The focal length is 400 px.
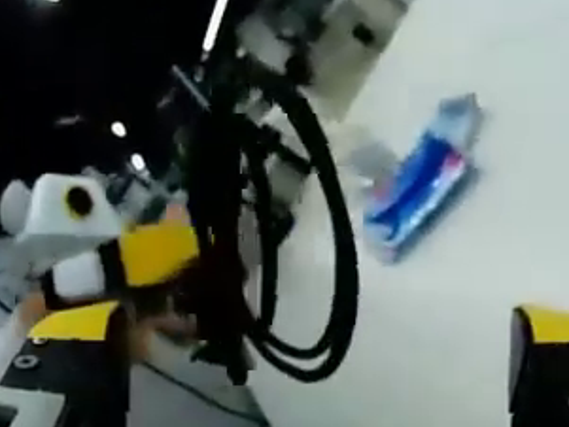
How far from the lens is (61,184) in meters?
0.25

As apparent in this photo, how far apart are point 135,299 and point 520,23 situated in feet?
1.77

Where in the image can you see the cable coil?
[292,239]

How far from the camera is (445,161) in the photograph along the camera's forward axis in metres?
0.40

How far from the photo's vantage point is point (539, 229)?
0.862 feet

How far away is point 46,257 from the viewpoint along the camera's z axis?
0.23 m

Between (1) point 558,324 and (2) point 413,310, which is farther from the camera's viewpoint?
(2) point 413,310

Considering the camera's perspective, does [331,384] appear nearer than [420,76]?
Yes

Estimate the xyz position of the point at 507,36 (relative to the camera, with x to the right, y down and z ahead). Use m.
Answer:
(0.303, -0.227, 0.441)

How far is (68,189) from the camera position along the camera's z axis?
248mm

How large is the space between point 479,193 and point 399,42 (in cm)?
69.6

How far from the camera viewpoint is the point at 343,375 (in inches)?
15.23

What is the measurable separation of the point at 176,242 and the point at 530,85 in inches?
15.07

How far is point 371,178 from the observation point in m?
0.53

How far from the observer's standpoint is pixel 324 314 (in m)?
0.49

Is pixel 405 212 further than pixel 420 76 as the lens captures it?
No

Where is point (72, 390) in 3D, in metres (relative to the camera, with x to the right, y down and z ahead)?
(-0.046, 0.041, 0.073)

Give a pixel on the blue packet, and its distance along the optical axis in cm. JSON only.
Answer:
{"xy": [426, 178], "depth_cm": 41.1}

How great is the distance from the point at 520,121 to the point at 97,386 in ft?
1.34
